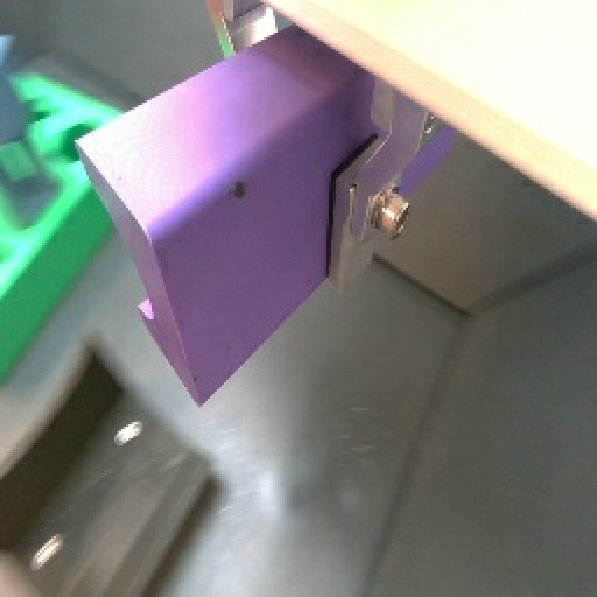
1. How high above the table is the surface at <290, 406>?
0.0 inches
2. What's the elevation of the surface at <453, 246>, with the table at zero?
1.4 inches
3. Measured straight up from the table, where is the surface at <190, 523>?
0.0 inches
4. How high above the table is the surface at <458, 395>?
0.8 inches
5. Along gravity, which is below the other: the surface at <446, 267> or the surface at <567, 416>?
the surface at <446, 267>
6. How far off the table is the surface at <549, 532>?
2.9 inches
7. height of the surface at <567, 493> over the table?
3.0 inches
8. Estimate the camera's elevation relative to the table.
11.4 inches
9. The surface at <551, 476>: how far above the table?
2.8 inches
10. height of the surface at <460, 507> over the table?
1.6 inches
